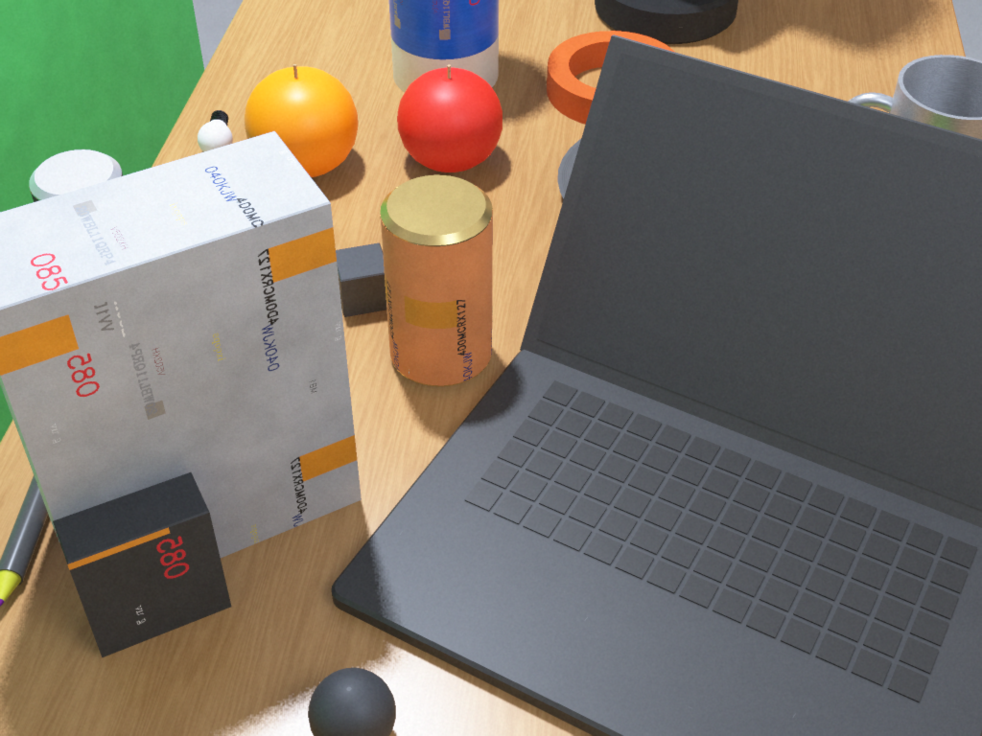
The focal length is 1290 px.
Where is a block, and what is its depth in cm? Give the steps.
Position in the image: (362, 279)
Edges: (358, 246), (365, 312)
Apparent span = sqrt((365 - 358)^2 + (312 - 246)^2) = 66 px
Actual span: about 4.4 cm
Distance from the camera = focal length * actual span / apparent span = 1290 * 4.4 / 66 = 86.0 cm
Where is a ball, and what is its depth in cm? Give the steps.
Position in the image: (352, 705)
Edges: (310, 701), (394, 701)
Apparent span = 394 - 310 = 84 px
Actual span: about 4.0 cm
Distance from the camera = focal length * actual span / apparent span = 1290 * 4.0 / 84 = 61.4 cm
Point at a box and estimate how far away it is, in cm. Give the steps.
Position in the image: (145, 563)
Edges: (76, 589), (215, 538)
Apparent span = sqrt((215 - 76)^2 + (589 - 538)^2) = 148 px
Actual span: about 7.1 cm
Distance from the camera = focal length * actual span / apparent span = 1290 * 7.1 / 148 = 61.9 cm
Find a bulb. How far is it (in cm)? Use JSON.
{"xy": [215, 132], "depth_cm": 98.0}
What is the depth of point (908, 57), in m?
1.11
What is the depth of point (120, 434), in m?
0.63
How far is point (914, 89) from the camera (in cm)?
90.2
